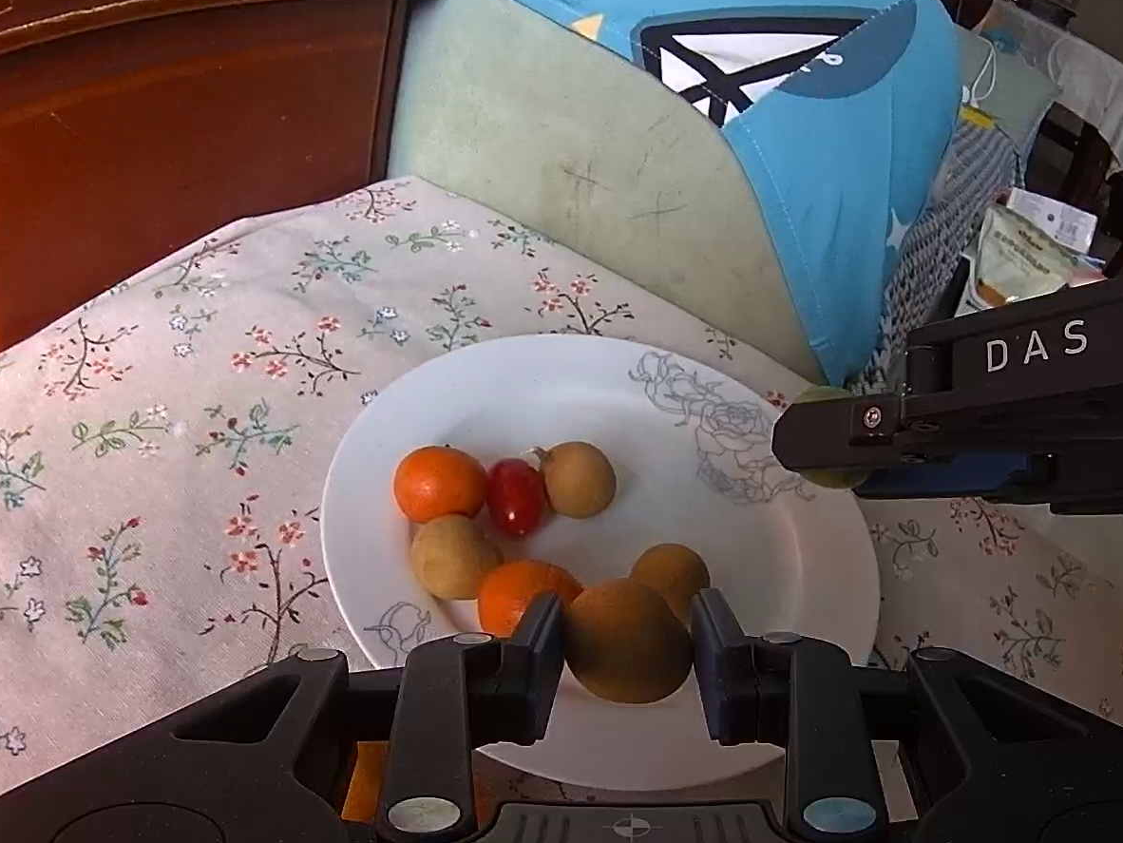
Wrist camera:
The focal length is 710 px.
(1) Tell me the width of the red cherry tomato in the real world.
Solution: 2.1cm
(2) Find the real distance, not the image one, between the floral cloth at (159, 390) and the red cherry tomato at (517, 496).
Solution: 16.8cm
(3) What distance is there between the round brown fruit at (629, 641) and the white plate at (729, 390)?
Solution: 19.9cm
